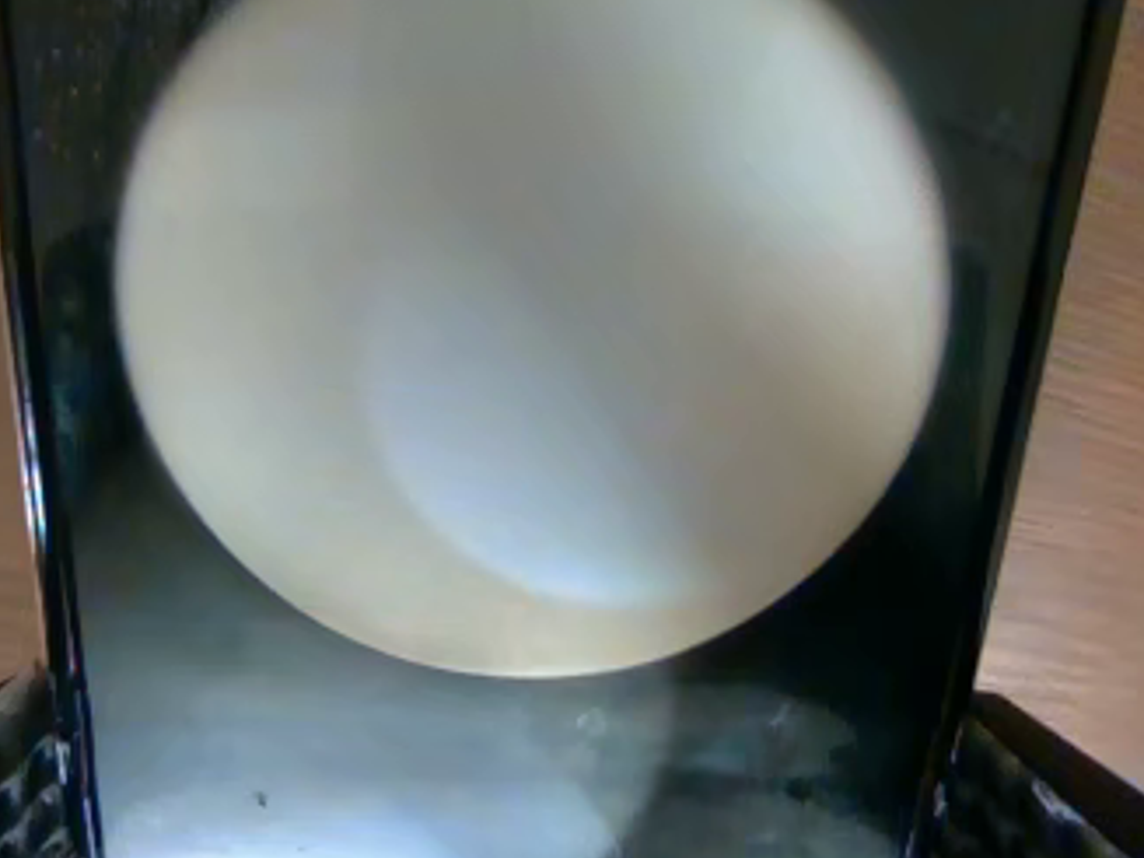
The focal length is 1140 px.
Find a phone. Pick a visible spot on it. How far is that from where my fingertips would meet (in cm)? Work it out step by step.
Where the fingertips would meet: at (511, 747), depth ≈ 9.5 cm
Phone: at (648, 817), depth ≈ 9.5 cm
Forward = object depth - fingertip depth = 9.5 - 9.5 = 0.0 cm
Right of the fingertips ≈ 1.1 cm
Down from the fingertips ≈ 0.6 cm
Straight-line distance = √(forward² + right² + down²) = √(0.0² + 1.1² + 0.6²) = 1.3 cm
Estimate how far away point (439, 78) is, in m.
0.074
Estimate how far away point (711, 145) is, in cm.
7.5
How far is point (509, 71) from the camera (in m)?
0.074
